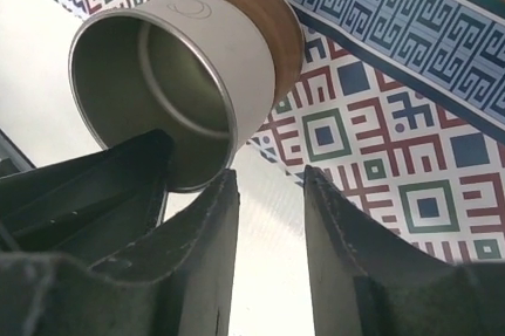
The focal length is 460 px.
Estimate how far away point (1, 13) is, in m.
0.40
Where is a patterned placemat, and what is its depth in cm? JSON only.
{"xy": [478, 123], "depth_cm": 19.5}
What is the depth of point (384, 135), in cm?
22.2
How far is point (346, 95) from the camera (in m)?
0.23
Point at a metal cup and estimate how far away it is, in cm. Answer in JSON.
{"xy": [182, 63], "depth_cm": 21.5}
